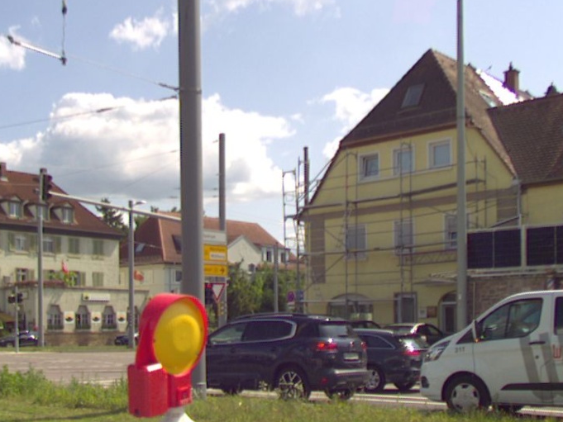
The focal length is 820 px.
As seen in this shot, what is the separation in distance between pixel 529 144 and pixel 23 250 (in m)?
50.2

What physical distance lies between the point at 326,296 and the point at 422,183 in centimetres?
628

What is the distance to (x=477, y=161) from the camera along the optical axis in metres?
32.4

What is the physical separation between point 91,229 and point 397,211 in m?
48.6

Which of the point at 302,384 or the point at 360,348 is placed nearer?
the point at 302,384

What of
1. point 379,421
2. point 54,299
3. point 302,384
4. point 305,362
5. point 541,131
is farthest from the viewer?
point 54,299

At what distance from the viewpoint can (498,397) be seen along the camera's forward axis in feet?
39.9

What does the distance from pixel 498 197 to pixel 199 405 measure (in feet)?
68.4

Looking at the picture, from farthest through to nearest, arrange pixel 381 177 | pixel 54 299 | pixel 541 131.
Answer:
pixel 54 299
pixel 381 177
pixel 541 131

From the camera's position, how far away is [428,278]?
33157 mm

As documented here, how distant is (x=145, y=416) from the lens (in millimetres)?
13031

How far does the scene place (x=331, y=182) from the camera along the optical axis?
36642 mm

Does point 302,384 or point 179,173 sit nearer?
point 302,384

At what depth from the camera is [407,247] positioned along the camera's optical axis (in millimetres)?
33176

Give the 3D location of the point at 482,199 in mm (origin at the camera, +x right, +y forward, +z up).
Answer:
(7371, 32022, 349)

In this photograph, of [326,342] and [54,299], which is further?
[54,299]

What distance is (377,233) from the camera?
34836 mm

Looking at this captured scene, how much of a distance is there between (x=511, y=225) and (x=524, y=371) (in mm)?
19497

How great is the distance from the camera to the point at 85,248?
75.8 metres

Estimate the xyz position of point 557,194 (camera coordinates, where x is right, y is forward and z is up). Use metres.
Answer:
(9.56, 30.50, 0.47)

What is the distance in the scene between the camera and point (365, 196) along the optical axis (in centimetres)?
3532

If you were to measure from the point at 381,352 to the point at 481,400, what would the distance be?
6443 mm

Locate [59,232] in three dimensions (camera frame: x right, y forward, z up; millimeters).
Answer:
(-20134, 73154, -1807)
